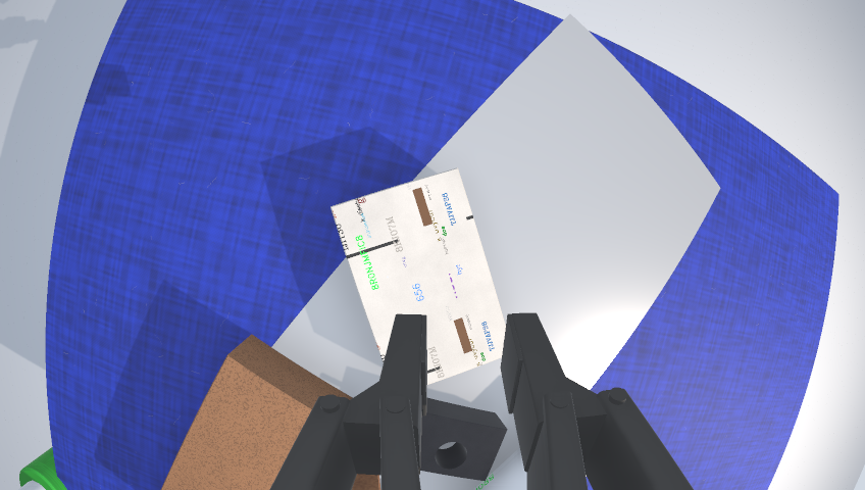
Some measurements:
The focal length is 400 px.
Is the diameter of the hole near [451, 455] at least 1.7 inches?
No
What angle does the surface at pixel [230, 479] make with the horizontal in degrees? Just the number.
0
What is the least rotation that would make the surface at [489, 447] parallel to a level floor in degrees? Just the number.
0
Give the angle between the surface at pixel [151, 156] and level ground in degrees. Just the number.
0
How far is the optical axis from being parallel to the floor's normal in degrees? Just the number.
9
